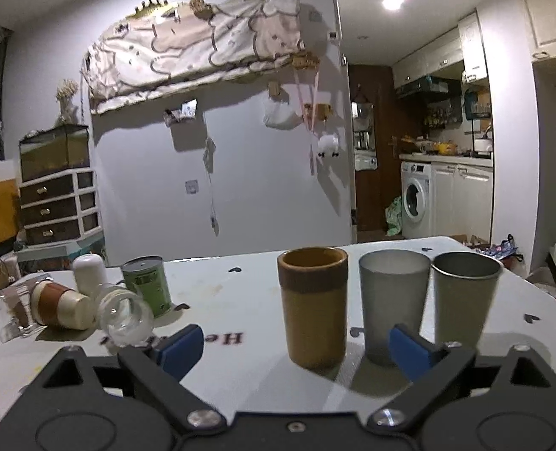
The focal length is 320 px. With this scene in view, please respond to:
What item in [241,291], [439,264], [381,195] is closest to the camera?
[439,264]

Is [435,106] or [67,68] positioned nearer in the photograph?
[67,68]

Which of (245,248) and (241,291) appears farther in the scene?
(245,248)

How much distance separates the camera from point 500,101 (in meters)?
1.442

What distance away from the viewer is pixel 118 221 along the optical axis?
51.52 inches

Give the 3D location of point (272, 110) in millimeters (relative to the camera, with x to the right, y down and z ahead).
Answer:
(-29, -469, 1227)

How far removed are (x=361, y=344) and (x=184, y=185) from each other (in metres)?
1.111

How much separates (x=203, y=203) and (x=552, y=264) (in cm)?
181.7

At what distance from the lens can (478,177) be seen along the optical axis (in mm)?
1816

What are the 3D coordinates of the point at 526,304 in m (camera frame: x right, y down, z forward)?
(0.373, 0.112, 0.355)

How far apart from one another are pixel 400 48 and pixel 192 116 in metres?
2.327

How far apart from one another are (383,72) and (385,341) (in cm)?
352.0

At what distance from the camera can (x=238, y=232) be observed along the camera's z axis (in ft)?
4.372

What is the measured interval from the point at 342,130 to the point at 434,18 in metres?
1.476

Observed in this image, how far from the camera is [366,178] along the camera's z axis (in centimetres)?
333.7

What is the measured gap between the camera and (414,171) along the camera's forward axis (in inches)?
109.81

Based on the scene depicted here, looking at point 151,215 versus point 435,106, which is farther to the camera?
point 435,106

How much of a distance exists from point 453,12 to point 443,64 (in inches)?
22.78

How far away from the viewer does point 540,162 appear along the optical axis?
1192 mm

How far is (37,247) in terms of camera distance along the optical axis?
1043 millimetres

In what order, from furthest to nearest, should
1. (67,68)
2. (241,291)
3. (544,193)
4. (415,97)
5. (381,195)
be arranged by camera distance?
(381,195), (415,97), (544,193), (67,68), (241,291)

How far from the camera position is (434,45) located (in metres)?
2.144

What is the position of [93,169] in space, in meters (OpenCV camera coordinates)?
(-0.830, -0.264, 1.233)
